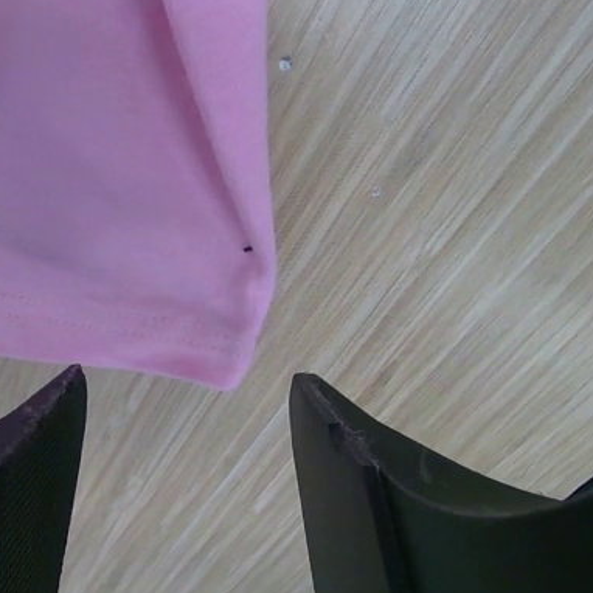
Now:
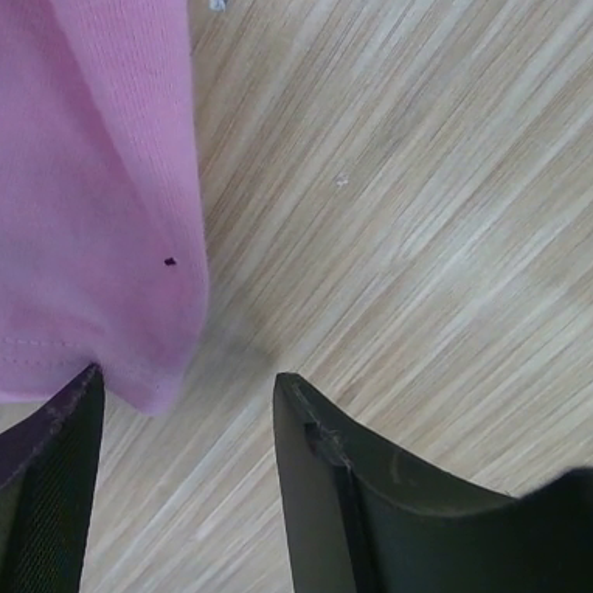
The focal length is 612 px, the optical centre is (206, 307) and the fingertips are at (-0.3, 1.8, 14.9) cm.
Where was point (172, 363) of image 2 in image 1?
[246, 337]
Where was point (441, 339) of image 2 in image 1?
[462, 326]
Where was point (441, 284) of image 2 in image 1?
[459, 279]
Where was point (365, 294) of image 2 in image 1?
[396, 285]
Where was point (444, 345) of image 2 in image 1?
[465, 332]
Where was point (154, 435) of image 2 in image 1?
[223, 406]
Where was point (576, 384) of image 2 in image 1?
[586, 374]
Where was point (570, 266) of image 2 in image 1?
[567, 265]
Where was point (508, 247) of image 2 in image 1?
[512, 248]
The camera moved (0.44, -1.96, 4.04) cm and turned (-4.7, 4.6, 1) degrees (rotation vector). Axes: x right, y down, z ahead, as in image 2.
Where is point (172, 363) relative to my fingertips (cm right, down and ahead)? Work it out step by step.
Match in image 1: (246, 337)
Lens distortion: small
With the camera's turn undone = (246, 337) rotated by (4.7, -4.6, -1) degrees = (197, 286)
Disparity in y = 286 - 363 = -77 px
Pixels from centre = 286 - 307 = -21 px
Depth = (focal length × move down - pixels from centre × move ahead) / disparity = (612 × (-1.96) - (-21) × 4.04) / (-77) = (-1199.52 - (-84.84)) / (-77) = -1114.68 / (-77) = 14.5 cm
Right of the camera = (x - centre x) × depth / focal length = (172 - 206) × 14.5 / 612 = -0.8 cm
Down from the camera = (y - centre y) × depth / focal length = (363 - 307) × 14.5 / 612 = 1.3 cm
Offset = (right, down, depth) - fingertips = (-0.8, 1.3, 14.5) - (-0.3, 1.8, 14.9) = (-0.5, -0.5, -0.4) cm
Would closing now pinch that exact spot? yes
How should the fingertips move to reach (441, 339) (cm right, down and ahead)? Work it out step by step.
Match in image 1: (462, 326)
Lens distortion: small
With the camera's turn undone = (462, 326) rotated by (4.7, -4.6, -1) degrees = (406, 272)
Disparity in y = 272 - 339 = -67 px
Pixels from centre = 272 - 307 = -35 px
Depth = (focal length × move down - pixels from centre × move ahead) / disparity = (612 × (-1.96) - (-35) × 4.04) / (-67) = (-1199.52 - (-141.4)) / (-67) = -1058.12 / (-67) = 15.8 cm
Right of the camera = (x - centre x) × depth / focal length = (441 - 206) × 15.8 / 612 = 6.1 cm
Down from the camera = (y - centre y) × depth / focal length = (339 - 307) × 15.8 / 612 = 0.8 cm
Offset = (right, down, depth) - fingertips = (6.1, 0.8, 15.8) - (-0.3, 1.8, 14.9) = (6.4, -1.0, 0.9) cm
Would closing now pinch that exact spot? no
